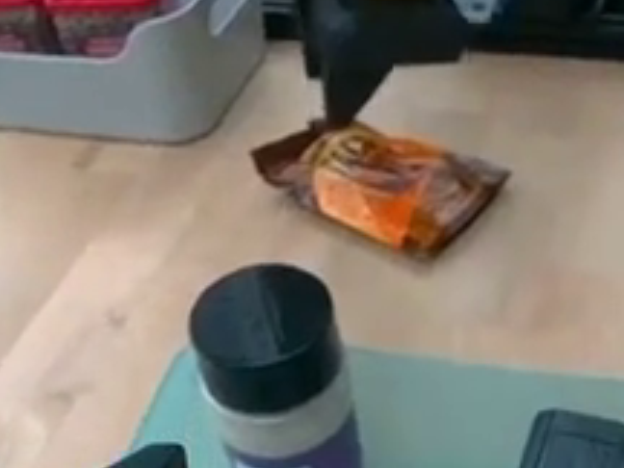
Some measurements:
What's the range from the camera to pixel <255, 221>?

0.502 m

what depth is pixel <368, 423> at

0.348 m

What depth would a depth sensor at the camera report for pixel <452, 180>?

0.474 m

